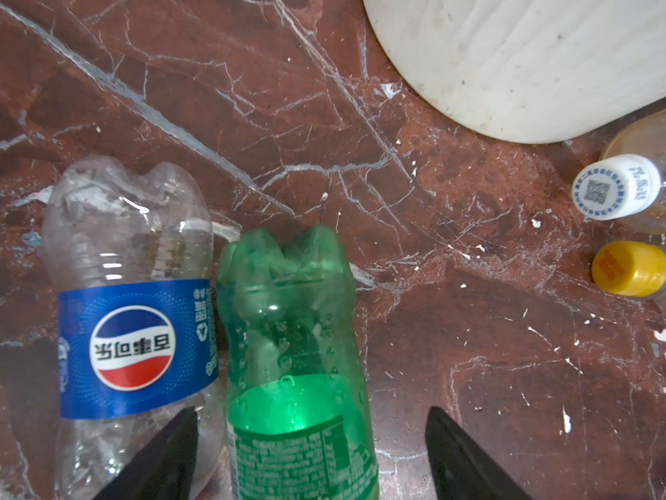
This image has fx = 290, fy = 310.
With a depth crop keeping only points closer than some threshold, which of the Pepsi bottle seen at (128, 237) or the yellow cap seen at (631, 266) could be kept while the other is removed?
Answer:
The Pepsi bottle
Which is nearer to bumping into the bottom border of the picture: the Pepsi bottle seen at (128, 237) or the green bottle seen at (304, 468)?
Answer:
The green bottle
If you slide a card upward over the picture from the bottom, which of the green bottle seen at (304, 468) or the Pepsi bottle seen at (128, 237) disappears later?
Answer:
The Pepsi bottle
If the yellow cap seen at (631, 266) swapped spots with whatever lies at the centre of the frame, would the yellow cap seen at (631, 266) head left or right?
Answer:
Left
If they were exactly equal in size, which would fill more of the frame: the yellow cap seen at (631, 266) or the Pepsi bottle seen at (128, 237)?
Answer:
The Pepsi bottle
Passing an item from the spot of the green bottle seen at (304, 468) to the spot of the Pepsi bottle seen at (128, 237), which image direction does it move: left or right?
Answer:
Left
